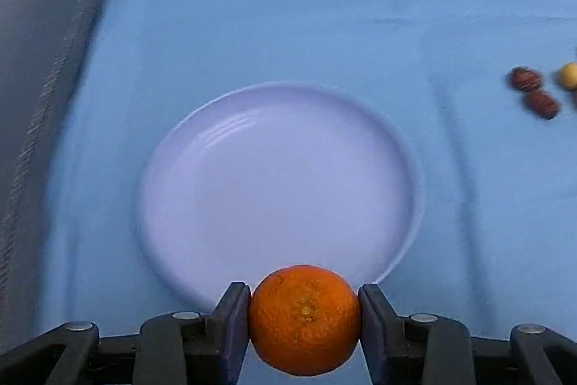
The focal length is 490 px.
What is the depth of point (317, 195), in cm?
36.1
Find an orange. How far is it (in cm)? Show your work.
Position in the image: (305, 314)
Edge pixels: (304, 265), (304, 376)
Size in the image = 376 − 265 = 111 px
Real size ≈ 3.0 cm
Distance from the camera = focal length × real size / size in the image = 490 × 3.0 / 111 = 13.2 cm
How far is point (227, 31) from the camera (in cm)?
48.0
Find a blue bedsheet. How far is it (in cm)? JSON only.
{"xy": [554, 222], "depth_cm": 34.1}
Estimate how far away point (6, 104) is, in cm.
32.2
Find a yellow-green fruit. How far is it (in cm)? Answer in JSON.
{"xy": [573, 72], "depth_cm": 40.8}
